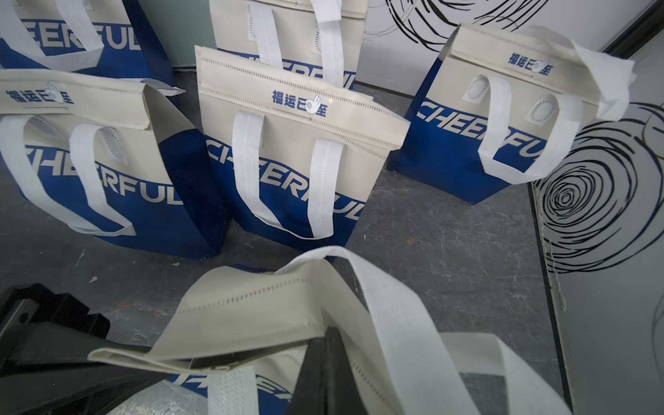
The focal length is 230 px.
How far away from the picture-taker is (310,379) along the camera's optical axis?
6.6 centimetres

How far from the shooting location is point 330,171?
0.203m

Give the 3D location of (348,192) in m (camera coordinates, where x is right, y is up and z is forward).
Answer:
(0.024, 0.014, 0.239)

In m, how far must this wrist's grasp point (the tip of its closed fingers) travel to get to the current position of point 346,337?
0.011

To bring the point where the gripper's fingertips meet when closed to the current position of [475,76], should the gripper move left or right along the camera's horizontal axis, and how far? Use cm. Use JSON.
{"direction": "right", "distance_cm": 18.9}

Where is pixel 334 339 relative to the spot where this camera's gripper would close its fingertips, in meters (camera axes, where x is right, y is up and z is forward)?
(0.003, 0.006, -0.011)

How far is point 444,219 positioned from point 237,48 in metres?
0.441

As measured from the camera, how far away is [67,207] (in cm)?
23.3

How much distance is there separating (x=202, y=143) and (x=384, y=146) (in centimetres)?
21.5

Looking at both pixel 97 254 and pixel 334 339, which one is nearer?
pixel 334 339

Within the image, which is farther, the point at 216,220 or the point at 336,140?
the point at 216,220

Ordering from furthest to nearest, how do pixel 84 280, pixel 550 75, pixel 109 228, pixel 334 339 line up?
pixel 84 280, pixel 550 75, pixel 109 228, pixel 334 339

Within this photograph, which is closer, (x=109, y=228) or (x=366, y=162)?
(x=366, y=162)

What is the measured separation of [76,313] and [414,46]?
694mm

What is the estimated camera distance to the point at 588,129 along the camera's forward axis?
1.573 feet

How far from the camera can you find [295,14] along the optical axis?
0.272 metres

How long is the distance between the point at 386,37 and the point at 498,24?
0.226m

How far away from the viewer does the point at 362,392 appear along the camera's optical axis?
0.288 feet

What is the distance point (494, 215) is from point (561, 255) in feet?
0.501

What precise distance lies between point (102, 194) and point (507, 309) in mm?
572

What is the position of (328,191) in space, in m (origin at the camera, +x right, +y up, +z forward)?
(0.003, 0.013, 0.208)

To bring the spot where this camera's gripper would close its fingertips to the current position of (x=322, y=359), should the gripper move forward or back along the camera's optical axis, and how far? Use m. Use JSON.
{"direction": "back", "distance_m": 0.021}

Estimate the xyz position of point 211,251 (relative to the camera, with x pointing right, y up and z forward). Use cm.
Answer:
(-17.6, -6.5, 35.8)

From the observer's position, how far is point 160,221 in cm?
27.5

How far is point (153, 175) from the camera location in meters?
0.227

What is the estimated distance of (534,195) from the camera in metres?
0.559

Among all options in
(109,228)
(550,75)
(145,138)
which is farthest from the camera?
(550,75)
